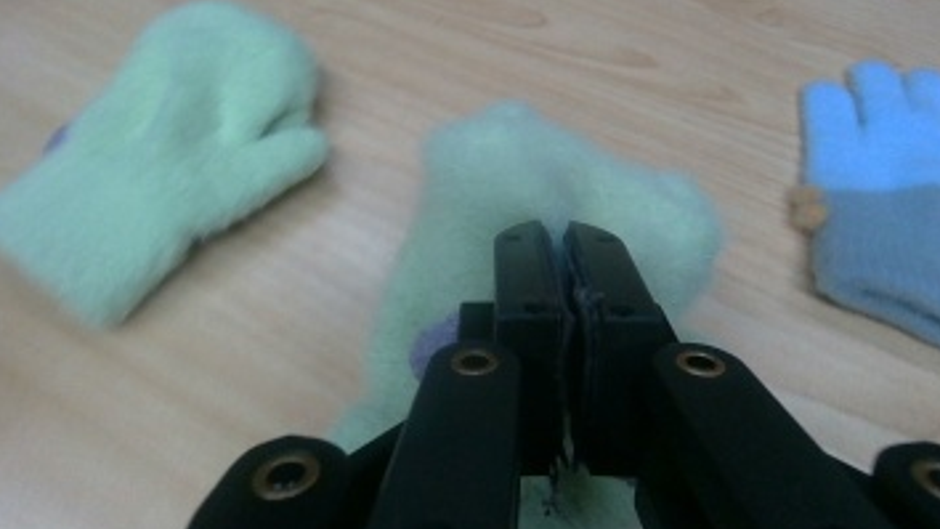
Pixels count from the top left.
length the light green mitten @ [189, 144] please
(Unit: m) Answer in JSON.
=> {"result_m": 0.108}
What's the z-distance of the glove @ [920, 158] from the camera? (Unit: m) Answer in JSON.
=> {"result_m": 0.211}
Depth of the light green mitten @ [189, 144] from the viewer? (Unit: m) Answer in JSON.
=> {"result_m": 0.181}
